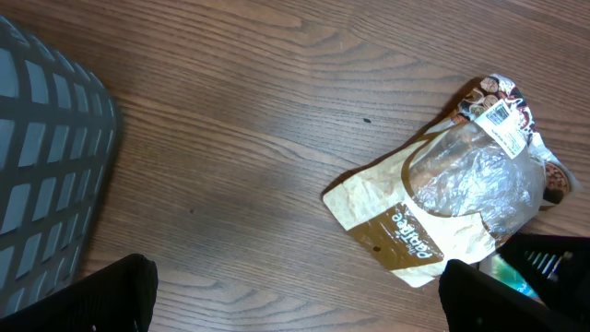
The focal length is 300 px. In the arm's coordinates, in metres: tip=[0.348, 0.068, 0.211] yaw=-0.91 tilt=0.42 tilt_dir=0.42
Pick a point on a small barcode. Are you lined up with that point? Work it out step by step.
Small barcode: at (499, 114)
Where the gripper would land: (273, 188)
Offset right in the picture ≈ 0.217 m
Offset up in the picture ≈ 0.076 m
Picture right, in the arm's axes = (cos(yaw), sin(yaw)) = (cos(-0.91), sin(-0.91)) = (0.614, -0.790)
Picture up, in the arm's axes = (-sin(yaw), cos(yaw)) = (0.790, 0.614)
Move = offset right · picture right + offset up · picture up = 0.217 · (0.614, -0.790) + 0.076 · (0.790, 0.614) = (0.193, -0.125) m
New position = tip + move = (0.348, 0.068) + (0.193, -0.125) = (0.541, -0.057) m
Distance to move = √(0.193² + (-0.125)²) = 0.230 m
Lined up (within 0.02 m)? 0.230 ≥ 0.02, so no
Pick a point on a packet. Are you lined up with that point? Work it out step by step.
Packet: at (433, 207)
Where the gripper would land: (273, 188)
Offset right in the picture ≈ 0.148 m
Offset up in the picture ≈ -0.013 m
Picture right, in the arm's axes = (cos(yaw), sin(yaw)) = (cos(-0.91), sin(-0.91)) = (0.614, -0.790)
Picture up, in the arm's axes = (-sin(yaw), cos(yaw)) = (0.790, 0.614)
Move = offset right · picture right + offset up · picture up = 0.148 · (0.614, -0.790) + (-0.013) · (0.790, 0.614) = (0.081, -0.125) m
New position = tip + move = (0.348, 0.068) + (0.081, -0.125) = (0.429, -0.057) m
Distance to move = √(0.081² + (-0.125)²) = 0.149 m
Lined up (within 0.02 m)? 0.149 ≥ 0.02, so no
